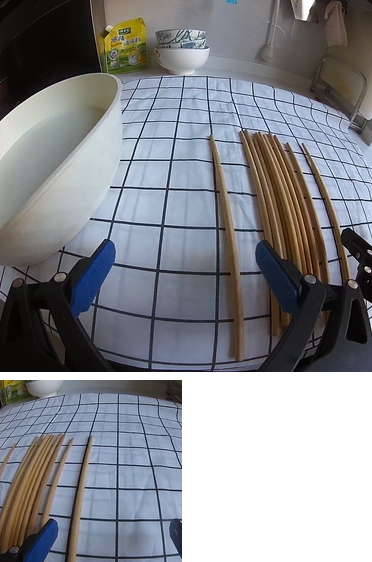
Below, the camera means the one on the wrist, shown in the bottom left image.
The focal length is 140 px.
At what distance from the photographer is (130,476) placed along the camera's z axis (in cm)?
16.8

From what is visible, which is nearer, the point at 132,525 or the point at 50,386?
the point at 132,525

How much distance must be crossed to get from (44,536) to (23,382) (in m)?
0.594

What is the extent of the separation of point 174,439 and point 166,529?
6.69 inches

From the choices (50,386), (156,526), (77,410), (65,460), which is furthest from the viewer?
(50,386)

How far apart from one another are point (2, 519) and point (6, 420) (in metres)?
0.319

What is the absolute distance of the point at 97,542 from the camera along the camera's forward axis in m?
0.119

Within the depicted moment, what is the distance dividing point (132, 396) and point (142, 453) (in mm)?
183

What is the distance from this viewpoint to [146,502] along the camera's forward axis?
0.141m

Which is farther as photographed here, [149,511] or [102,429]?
[102,429]

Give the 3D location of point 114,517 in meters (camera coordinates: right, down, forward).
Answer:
(0.023, 0.047, 0.135)

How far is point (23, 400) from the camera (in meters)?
0.465

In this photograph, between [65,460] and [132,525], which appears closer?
[132,525]

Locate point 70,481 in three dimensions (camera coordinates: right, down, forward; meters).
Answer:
(-0.025, 0.013, 0.172)

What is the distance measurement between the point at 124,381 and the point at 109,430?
326 mm

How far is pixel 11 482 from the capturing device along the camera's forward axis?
178 millimetres

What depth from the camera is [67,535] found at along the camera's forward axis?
127mm

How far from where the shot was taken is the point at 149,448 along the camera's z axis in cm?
20.0

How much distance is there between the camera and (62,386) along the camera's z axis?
1.532 feet

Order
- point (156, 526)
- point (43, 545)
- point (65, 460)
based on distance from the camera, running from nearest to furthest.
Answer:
point (43, 545)
point (156, 526)
point (65, 460)

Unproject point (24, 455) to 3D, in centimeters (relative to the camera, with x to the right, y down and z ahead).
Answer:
(-11.1, -2.7, 21.3)

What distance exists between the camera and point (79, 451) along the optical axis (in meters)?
0.208

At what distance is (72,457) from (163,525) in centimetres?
14.9
